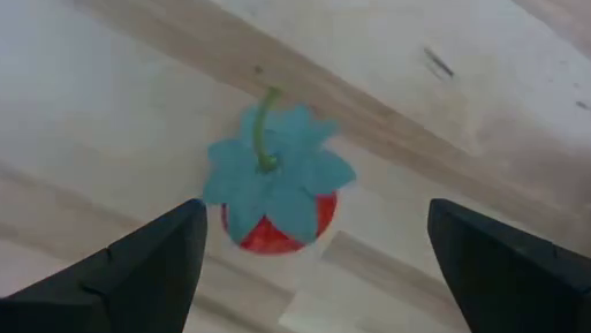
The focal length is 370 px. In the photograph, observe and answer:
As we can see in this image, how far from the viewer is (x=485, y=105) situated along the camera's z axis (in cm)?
12.1

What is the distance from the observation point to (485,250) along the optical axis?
0.083 m

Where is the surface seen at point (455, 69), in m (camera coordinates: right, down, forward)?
(0.050, -0.030, 0.116)

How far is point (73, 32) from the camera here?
0.336ft

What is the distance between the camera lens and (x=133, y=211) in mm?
123

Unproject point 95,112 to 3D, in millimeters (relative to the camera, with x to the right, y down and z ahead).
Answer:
(-60, -16, 111)

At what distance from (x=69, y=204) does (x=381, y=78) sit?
4.22 inches

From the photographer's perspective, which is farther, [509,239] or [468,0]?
[468,0]

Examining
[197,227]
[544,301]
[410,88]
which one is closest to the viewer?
[544,301]

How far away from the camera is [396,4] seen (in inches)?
4.25

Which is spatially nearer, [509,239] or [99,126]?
[509,239]

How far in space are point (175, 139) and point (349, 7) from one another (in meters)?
0.066

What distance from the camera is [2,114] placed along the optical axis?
108mm

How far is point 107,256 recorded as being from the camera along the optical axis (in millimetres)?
69

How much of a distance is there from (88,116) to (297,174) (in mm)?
66

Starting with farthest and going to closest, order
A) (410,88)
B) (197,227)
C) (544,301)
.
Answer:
(410,88), (197,227), (544,301)

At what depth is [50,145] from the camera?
11.3 cm

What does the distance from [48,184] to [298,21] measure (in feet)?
0.304

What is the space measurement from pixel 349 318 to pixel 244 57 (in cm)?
10.5

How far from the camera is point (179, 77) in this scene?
10.9 cm

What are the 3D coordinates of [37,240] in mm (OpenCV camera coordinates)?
(-85, 24, 123)

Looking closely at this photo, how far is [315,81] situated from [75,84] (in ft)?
0.231
